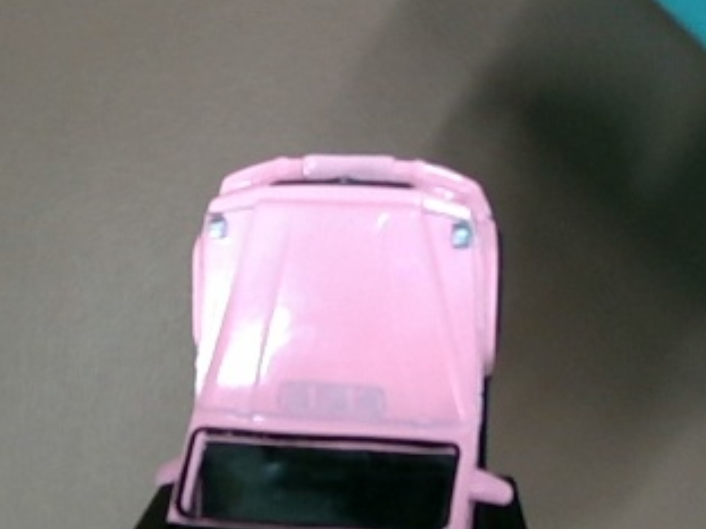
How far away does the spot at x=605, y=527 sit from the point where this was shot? 10.3 in
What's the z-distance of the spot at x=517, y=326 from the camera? 10.0 in
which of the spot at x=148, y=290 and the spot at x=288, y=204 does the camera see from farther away The spot at x=148, y=290
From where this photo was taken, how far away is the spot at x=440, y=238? 5.5 in
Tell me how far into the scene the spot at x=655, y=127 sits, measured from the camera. 9.3 in
